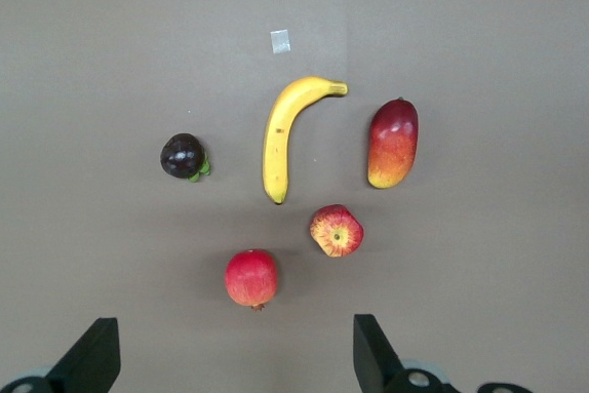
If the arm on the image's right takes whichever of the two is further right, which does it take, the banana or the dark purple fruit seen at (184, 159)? the banana
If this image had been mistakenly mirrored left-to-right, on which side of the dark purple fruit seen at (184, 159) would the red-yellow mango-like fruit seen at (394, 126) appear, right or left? left
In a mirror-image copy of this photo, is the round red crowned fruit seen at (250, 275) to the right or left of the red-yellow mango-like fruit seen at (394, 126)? right
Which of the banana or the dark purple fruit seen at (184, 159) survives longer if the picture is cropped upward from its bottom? the banana
